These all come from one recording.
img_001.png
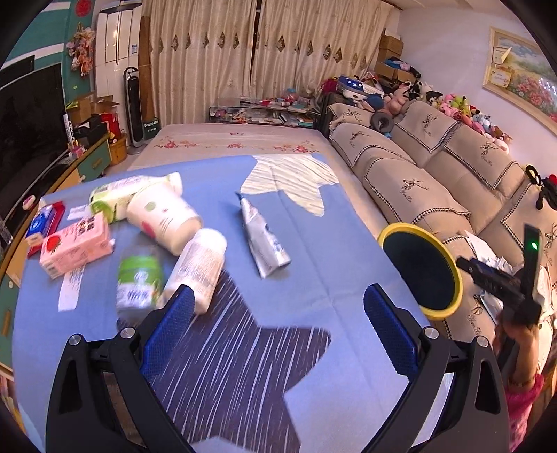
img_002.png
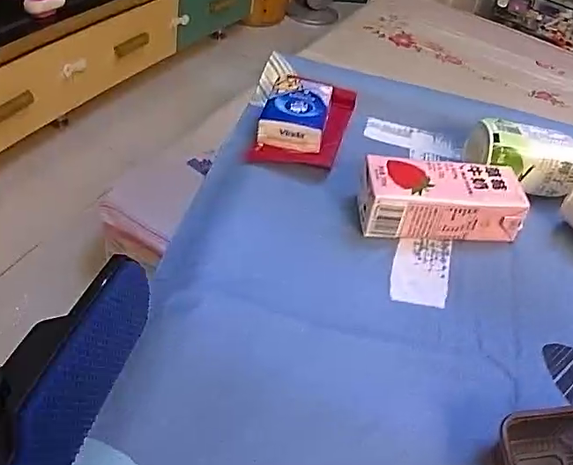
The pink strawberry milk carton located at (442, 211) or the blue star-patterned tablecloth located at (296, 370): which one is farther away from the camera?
The pink strawberry milk carton is farther.
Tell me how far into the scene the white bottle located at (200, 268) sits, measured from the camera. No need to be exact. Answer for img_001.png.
That's 0.2 meters.
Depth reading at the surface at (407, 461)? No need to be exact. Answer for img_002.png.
Somewhere near 0.3 meters.
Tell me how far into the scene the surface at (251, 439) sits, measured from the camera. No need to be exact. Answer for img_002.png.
Around 0.3 meters.
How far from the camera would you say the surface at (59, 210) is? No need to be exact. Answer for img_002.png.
1.3 meters, roughly.
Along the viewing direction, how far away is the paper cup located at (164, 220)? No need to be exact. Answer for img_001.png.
It's roughly 0.2 meters from the lens.
